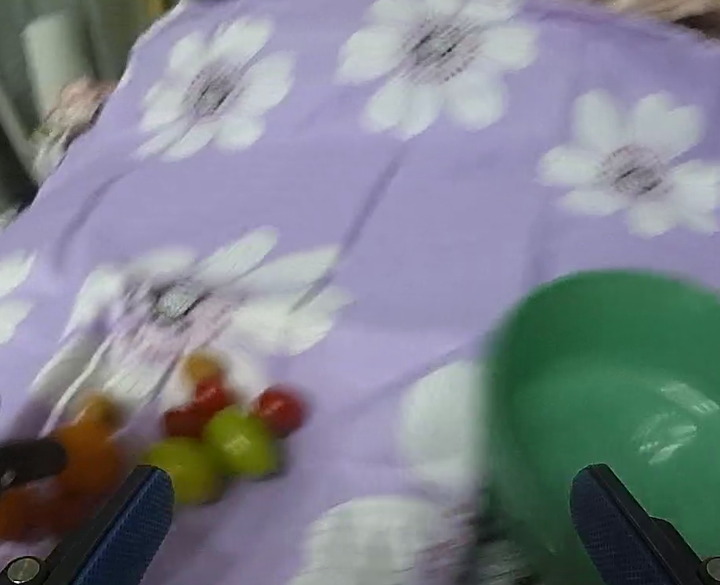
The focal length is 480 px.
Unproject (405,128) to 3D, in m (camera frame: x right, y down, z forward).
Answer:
(0.057, -0.210, 0.589)

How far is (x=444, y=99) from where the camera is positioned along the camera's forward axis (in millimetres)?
570

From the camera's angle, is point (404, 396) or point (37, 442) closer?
point (37, 442)

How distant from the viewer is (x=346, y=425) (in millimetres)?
278

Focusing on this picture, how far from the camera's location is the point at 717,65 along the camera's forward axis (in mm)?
421

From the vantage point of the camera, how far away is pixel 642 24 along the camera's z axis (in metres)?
0.449

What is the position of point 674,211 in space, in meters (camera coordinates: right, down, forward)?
(0.366, -0.102, 0.473)

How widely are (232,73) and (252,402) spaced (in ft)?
1.759

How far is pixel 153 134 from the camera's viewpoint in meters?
0.675

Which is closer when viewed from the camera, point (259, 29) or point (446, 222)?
point (446, 222)

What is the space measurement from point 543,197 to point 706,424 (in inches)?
12.10

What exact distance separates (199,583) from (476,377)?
192mm

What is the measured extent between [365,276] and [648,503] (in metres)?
0.268

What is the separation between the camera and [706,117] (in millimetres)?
464

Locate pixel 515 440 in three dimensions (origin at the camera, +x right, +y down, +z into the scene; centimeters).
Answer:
(8.8, 8.3, 25.4)

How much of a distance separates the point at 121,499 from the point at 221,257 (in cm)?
36.1

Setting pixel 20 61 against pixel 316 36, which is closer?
pixel 316 36

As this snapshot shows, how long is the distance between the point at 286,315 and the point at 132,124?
561mm

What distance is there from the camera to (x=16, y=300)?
404 millimetres

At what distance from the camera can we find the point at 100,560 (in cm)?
6.9

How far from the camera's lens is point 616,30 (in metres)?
0.480

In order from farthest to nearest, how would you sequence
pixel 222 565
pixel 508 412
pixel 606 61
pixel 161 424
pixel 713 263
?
pixel 606 61 → pixel 713 263 → pixel 161 424 → pixel 508 412 → pixel 222 565

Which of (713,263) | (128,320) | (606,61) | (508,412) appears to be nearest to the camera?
(508,412)
